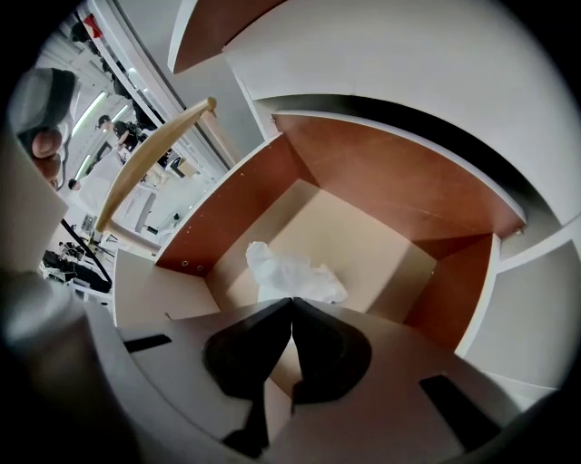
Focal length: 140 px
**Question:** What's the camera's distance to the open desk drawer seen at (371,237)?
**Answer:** 17.9 cm.

